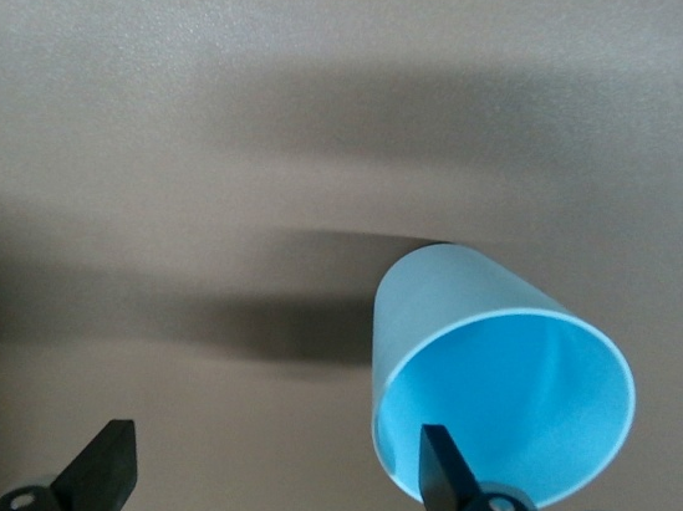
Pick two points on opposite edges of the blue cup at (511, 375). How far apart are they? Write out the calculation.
Real size ≈ 7.6 cm
Opposite edges: (373, 367), (632, 383)
Size in pixels = √((632 − 373)² + (383 − 367)²) = 259 px
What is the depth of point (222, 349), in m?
0.223
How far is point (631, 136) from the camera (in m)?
0.188
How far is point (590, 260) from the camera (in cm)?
20.7
